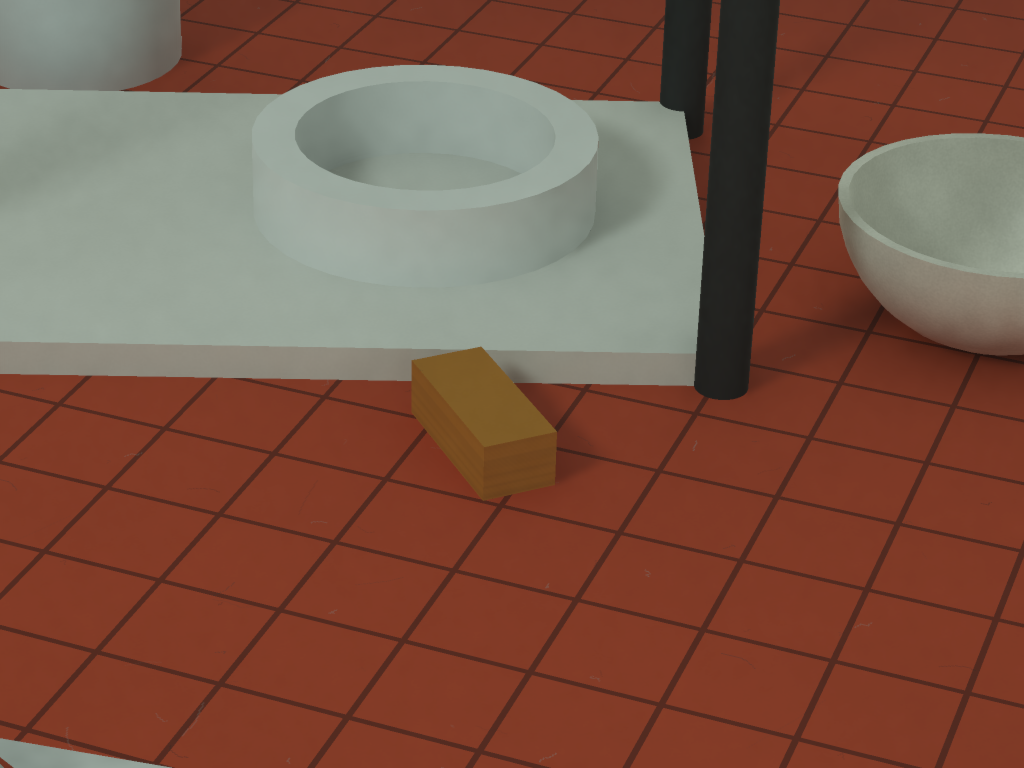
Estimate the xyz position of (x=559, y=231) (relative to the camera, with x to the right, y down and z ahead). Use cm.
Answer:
(1.3, -4.3, 74.7)

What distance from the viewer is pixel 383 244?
28.70 inches

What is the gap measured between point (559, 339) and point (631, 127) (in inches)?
5.56

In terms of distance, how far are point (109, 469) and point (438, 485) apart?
8.4 centimetres

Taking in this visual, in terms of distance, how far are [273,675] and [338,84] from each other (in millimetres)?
256

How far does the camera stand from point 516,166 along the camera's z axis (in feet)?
2.63

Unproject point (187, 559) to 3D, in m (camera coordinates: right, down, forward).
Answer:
(-0.078, 0.042, 0.632)

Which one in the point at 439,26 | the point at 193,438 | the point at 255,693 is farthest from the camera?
the point at 439,26

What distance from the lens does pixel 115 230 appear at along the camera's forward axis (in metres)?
0.76

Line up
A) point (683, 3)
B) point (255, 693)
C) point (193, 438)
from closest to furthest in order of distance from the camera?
point (255, 693) < point (193, 438) < point (683, 3)

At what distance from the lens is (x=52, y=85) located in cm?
86.4

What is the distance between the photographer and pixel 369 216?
0.73 m

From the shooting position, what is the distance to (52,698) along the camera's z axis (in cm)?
58.4

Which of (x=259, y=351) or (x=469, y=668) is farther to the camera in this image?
(x=259, y=351)

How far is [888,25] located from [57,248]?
13.21 inches

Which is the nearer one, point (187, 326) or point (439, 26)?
point (187, 326)

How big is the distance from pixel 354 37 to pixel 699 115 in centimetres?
13.8

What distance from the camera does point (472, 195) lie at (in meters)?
0.73

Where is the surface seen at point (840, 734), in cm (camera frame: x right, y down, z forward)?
(7.2, 7.7, 58.0)

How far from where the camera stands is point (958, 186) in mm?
769

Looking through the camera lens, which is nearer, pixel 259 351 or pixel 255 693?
pixel 255 693

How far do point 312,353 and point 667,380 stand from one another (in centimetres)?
9.6

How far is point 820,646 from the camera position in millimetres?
608
